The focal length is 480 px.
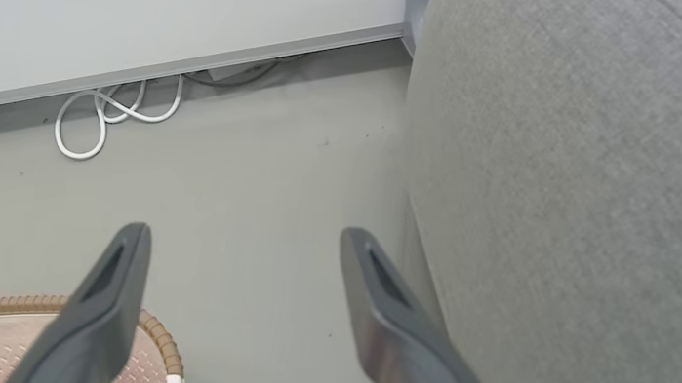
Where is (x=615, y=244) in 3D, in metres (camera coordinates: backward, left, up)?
(-0.163, -0.084, -0.017)

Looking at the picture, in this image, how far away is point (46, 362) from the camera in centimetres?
6.3

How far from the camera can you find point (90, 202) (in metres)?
0.559

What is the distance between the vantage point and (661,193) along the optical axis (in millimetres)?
152

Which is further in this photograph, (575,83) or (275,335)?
(275,335)

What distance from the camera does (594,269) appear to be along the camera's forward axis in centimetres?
17.0

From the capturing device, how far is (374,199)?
56.2 cm

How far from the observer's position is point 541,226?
0.198 meters

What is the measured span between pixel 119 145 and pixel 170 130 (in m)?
0.075

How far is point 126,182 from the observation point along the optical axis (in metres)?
0.582

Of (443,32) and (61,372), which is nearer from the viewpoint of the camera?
(61,372)

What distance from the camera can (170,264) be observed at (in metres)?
0.498

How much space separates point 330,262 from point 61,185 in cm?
37.4

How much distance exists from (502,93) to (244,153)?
1.413 ft

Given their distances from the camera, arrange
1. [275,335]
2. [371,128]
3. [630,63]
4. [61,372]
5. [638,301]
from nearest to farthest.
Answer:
[61,372] → [638,301] → [630,63] → [275,335] → [371,128]

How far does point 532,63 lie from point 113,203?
50.2 cm

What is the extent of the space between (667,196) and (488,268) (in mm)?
104

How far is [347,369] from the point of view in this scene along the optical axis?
16.82 inches

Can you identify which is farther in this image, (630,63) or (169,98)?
(169,98)

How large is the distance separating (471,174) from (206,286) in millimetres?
321

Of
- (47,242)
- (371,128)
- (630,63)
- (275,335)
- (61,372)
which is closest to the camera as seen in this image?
(61,372)

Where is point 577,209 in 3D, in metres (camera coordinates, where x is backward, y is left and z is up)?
(-0.181, -0.080, -0.007)

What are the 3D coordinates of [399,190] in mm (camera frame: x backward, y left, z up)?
(-571, -64, 0)
